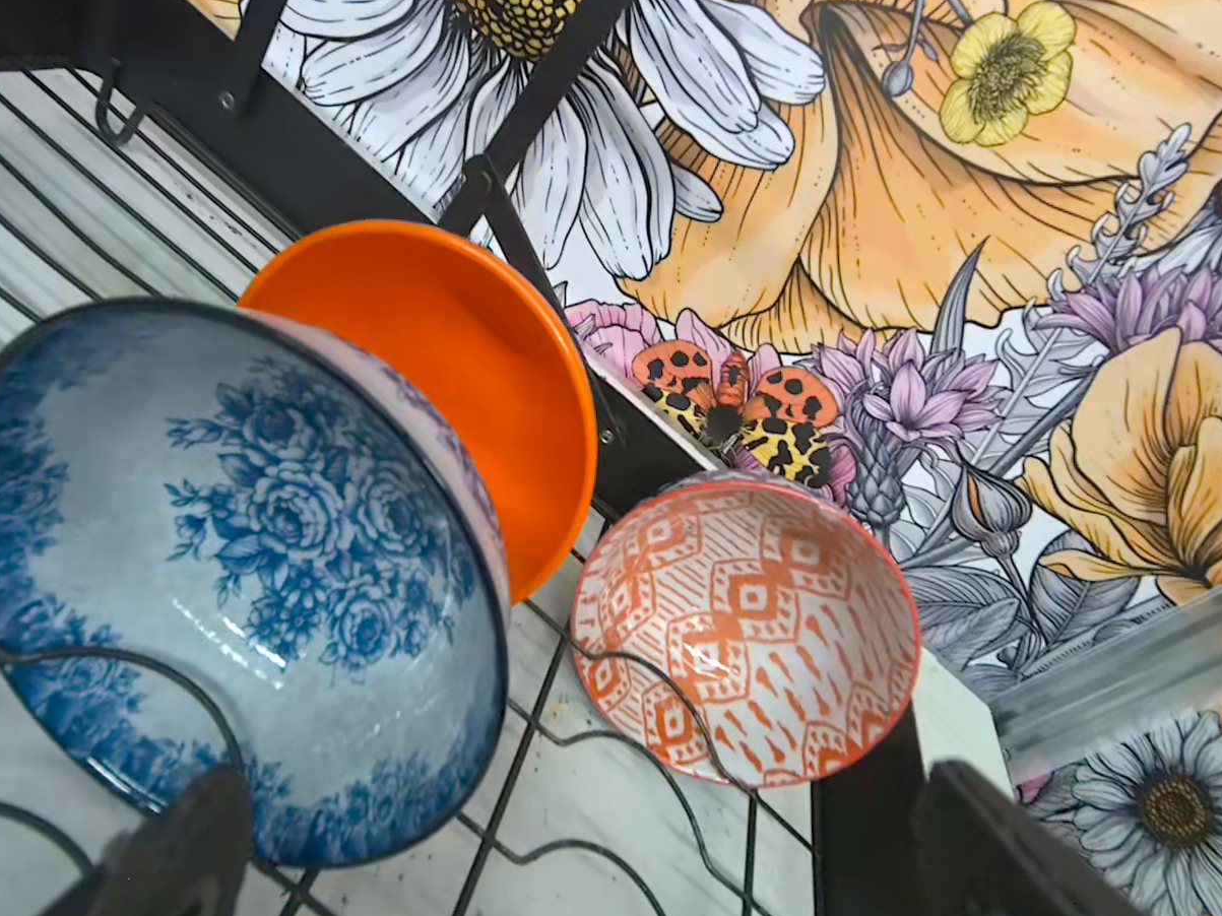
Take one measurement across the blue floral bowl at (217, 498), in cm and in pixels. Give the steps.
True size ≈ 12.1 cm
Edges: (3, 352), (493, 748)
Size in the image = √((493 - 3)² + (748 - 352)²) = 630 px
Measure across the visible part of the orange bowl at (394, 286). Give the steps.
True size ≈ 9.9 cm
Edges: (325, 229), (586, 512)
Size in the image = √((586 - 325)² + (512 - 229)²) = 385 px
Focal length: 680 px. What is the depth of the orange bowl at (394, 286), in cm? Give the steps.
Depth = focal length · true size / size in the image = 680 · 9.9 / 385 = 17.5 cm
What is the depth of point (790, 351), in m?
0.44
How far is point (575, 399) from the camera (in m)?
0.18
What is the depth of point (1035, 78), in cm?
34.3
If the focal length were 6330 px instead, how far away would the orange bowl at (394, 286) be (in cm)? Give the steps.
Depth = focal length · true size / size in the image = 6330 · 9.9 / 385 = 162.8 cm
